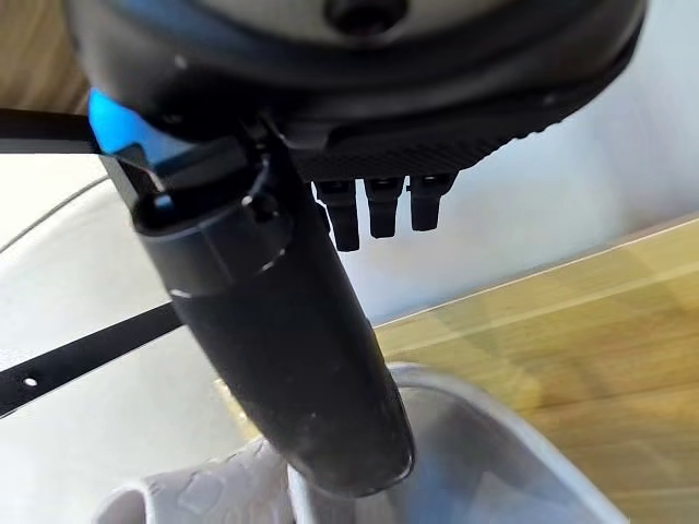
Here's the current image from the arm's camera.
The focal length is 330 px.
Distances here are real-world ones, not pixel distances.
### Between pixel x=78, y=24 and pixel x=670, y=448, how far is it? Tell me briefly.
Estimated: 218 mm.

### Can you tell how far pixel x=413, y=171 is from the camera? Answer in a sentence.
The depth is 77 mm.

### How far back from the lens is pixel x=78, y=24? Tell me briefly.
Close to 42 mm.

